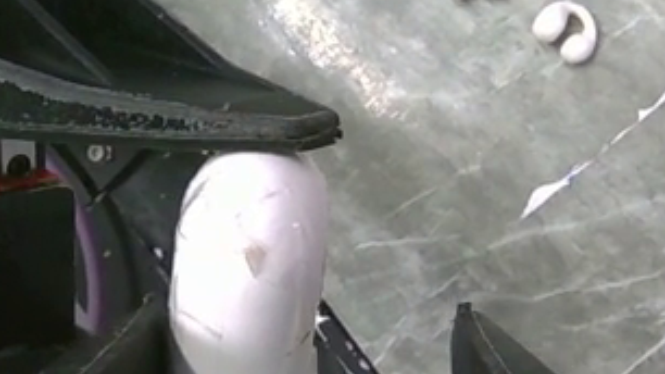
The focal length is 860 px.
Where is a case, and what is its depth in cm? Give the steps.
Location: (248, 294)
Edge pixels: (171, 340), (316, 352)
Size in pixels = sqrt((316 - 171)^2 + (352 - 340)^2) = 145 px
Physical size ≈ 2.4 cm
Depth = focal length * physical size / size in pixels = 860 * 2.4 / 145 = 14.2 cm
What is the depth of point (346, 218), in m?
0.419
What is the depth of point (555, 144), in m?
0.378
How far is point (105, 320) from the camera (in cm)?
47.1
